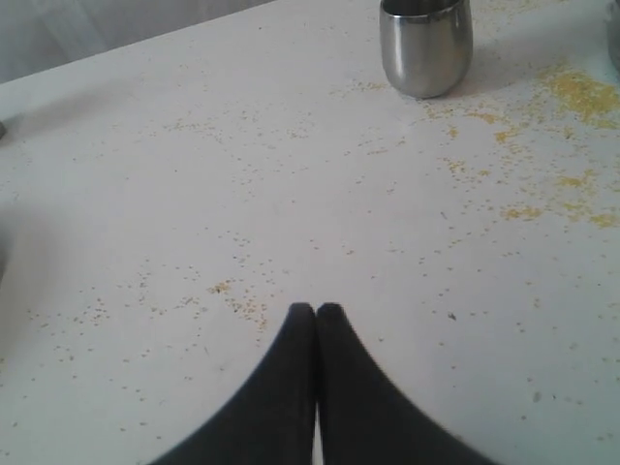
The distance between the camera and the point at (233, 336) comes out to 27.6 cm.
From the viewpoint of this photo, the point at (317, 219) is 33.3 cm away.
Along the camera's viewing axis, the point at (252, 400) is 7.5 cm out.
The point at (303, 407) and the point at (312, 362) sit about 1.5 cm from each other.
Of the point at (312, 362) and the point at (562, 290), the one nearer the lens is the point at (312, 362).
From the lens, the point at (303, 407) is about 7.4 cm away.
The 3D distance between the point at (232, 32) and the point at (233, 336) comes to 46.1 cm.
